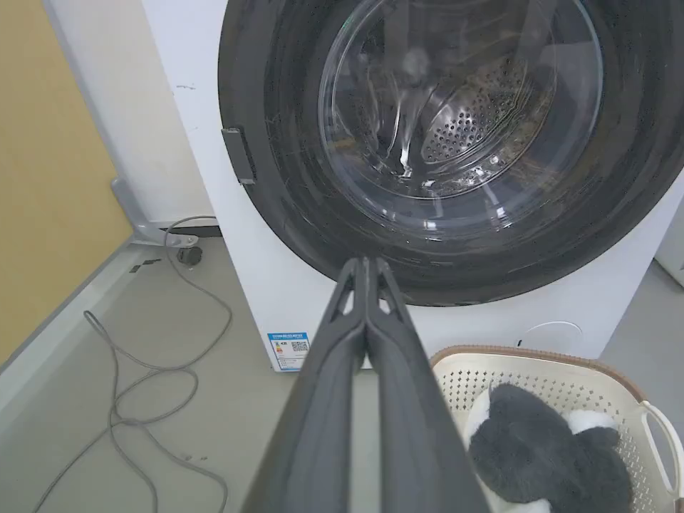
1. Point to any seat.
Not visible
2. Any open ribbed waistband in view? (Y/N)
N
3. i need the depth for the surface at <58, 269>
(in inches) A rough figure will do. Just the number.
34
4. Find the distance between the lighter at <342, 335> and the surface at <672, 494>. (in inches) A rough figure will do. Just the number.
Can't see any lighter
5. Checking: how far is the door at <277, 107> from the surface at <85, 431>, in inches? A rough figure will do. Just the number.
28
